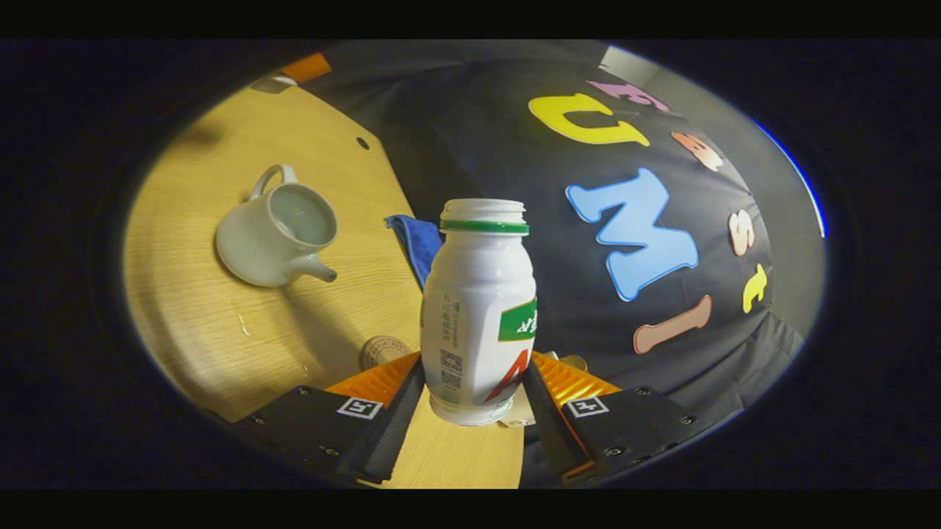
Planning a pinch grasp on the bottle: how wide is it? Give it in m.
About 0.054 m.
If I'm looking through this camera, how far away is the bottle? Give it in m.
About 0.092 m.
